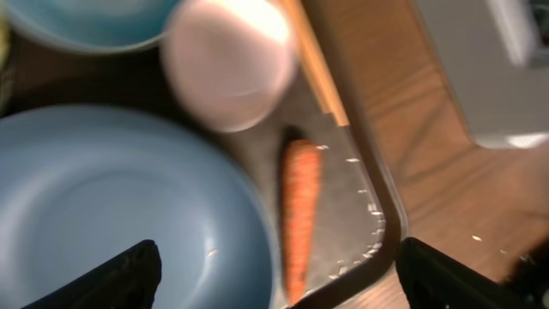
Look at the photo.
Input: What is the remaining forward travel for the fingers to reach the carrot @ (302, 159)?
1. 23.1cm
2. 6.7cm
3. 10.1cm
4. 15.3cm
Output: 3.
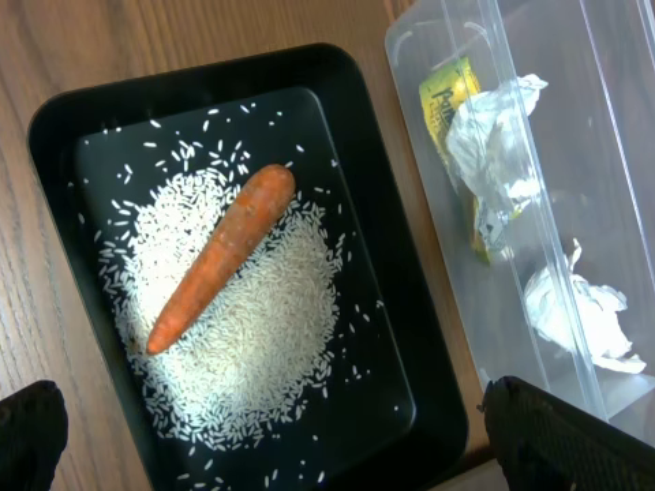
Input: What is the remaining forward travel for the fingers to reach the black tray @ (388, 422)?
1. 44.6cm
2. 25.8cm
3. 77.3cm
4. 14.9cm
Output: 4.
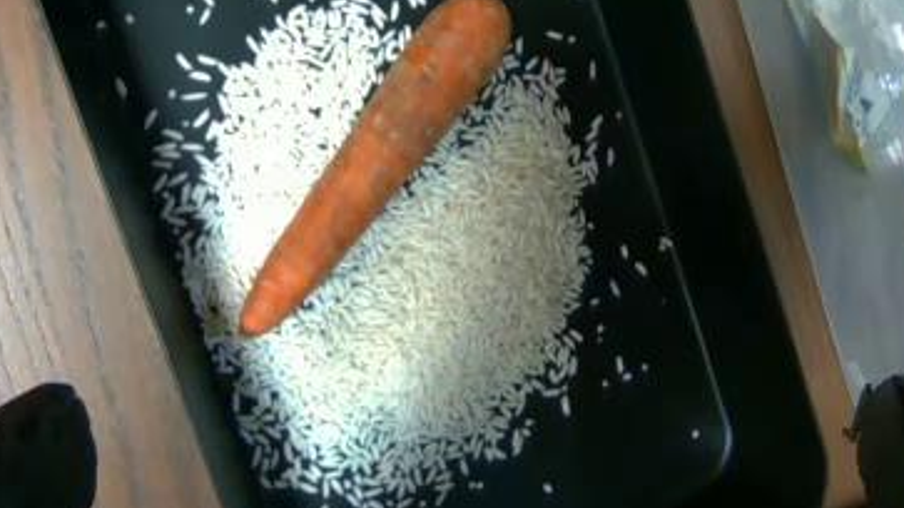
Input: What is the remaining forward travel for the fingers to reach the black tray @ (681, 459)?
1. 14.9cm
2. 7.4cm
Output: 1.
